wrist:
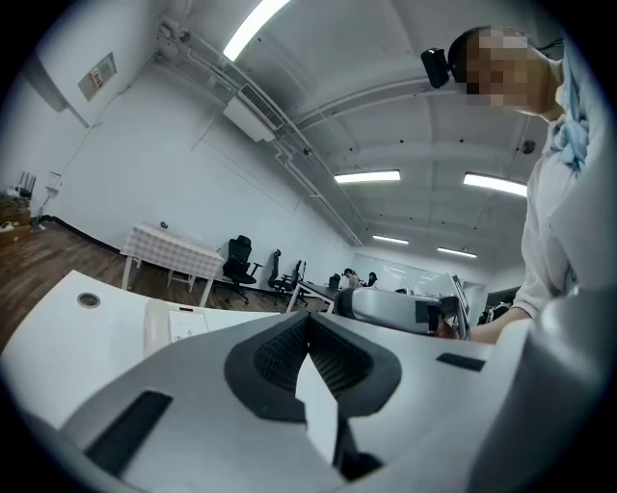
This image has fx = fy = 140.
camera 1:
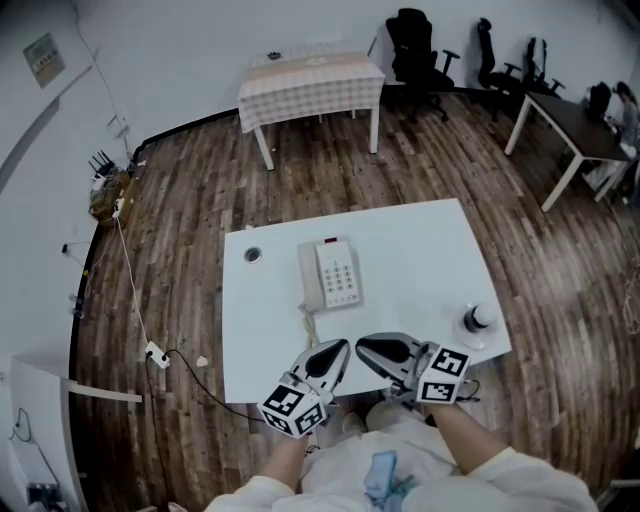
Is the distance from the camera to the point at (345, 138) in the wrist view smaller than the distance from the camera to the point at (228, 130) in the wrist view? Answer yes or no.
No
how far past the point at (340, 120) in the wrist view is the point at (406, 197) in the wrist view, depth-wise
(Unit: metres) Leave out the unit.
1.38
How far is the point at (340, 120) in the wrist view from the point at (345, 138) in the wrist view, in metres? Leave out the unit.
0.41
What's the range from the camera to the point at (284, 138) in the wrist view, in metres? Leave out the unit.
2.38
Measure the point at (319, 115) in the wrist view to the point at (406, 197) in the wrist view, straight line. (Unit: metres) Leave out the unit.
3.12
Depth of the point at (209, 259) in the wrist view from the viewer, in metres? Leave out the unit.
1.40
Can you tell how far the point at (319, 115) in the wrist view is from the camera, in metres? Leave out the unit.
2.05
